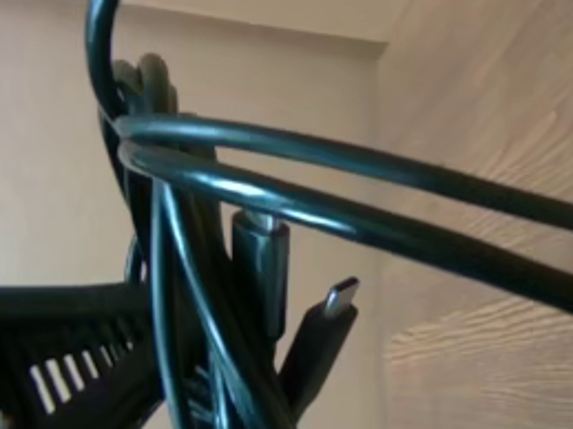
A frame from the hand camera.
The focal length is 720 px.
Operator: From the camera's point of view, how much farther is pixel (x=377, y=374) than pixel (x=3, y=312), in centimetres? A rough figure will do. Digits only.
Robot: 70
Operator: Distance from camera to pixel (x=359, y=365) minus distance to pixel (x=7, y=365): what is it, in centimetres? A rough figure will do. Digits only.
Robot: 70
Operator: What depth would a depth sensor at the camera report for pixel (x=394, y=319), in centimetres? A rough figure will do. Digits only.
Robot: 86
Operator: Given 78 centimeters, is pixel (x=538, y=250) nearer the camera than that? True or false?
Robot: True
